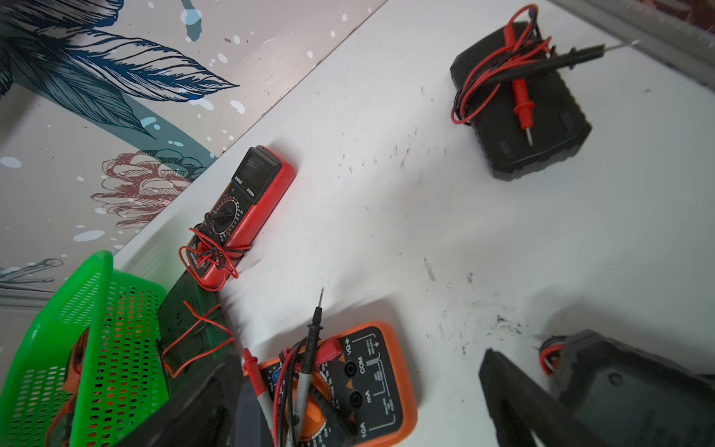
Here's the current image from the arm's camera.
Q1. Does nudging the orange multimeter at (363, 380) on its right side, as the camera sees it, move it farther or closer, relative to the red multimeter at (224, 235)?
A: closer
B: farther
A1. A

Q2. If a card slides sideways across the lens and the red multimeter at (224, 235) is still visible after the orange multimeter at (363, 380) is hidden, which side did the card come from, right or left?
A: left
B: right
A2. B

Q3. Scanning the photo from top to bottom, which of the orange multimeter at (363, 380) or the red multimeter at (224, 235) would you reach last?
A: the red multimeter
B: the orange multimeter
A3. B

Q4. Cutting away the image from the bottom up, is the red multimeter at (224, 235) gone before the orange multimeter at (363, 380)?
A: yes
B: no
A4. B

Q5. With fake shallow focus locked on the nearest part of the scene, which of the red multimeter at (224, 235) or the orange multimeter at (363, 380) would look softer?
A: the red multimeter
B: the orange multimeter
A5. A

